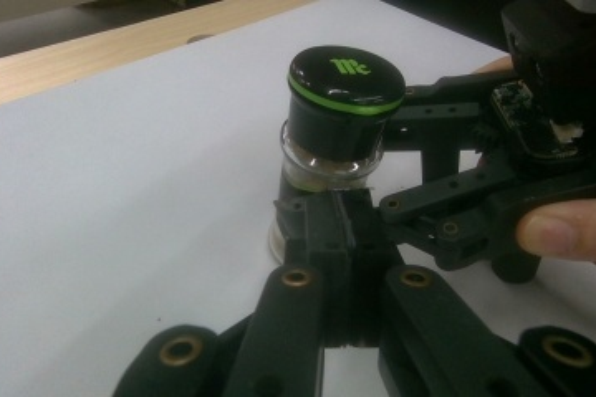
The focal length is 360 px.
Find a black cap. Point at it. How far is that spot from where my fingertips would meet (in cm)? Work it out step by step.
Where the fingertips would meet: at (330, 222), depth: about 11.4 cm
Black cap: at (346, 85), depth: about 11.5 cm
Forward = object depth - fingertip depth = 11.5 - 11.4 = 0.1 cm
Right of the fingertips: about 0.6 cm
Down from the fingertips: about -4.4 cm
Straight-line distance = sqrt(forward^2 + right^2 + down^2) = sqrt(0.1^2 + 0.6^2 + (-4.4)^2) = 4.4 cm
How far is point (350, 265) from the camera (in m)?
0.080
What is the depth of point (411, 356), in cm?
6.0
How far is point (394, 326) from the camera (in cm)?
6.8
